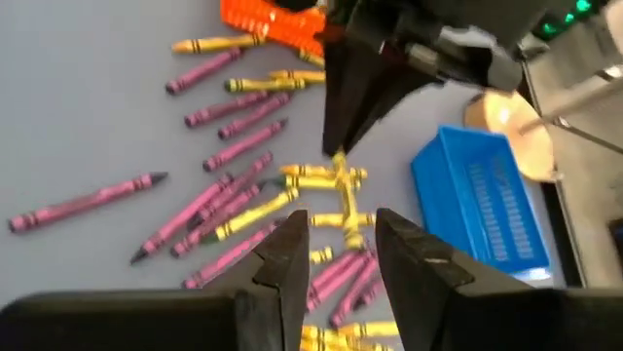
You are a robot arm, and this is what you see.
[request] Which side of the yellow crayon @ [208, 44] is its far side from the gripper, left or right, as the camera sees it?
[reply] Left.
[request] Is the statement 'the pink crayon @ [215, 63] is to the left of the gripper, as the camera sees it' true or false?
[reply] True.
